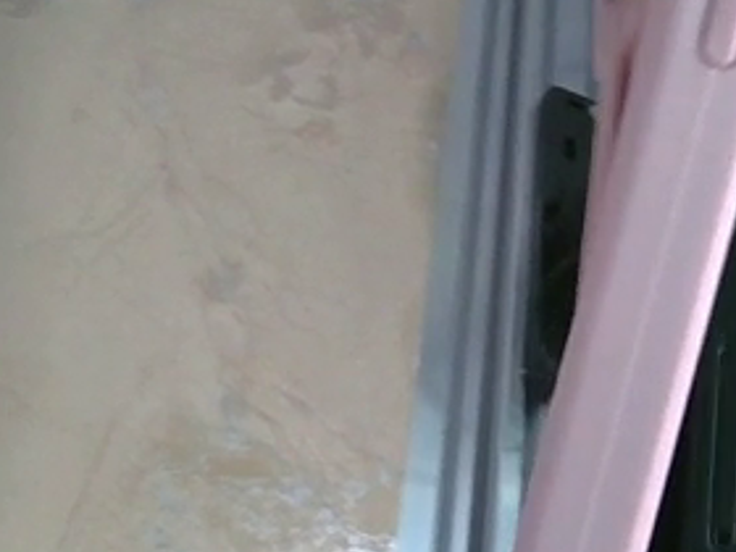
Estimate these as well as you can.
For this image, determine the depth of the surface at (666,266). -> 90 millimetres, roughly.
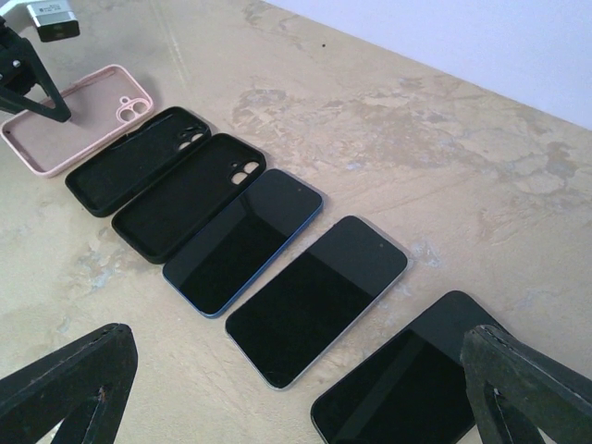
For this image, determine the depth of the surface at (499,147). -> 362 millimetres, roughly.
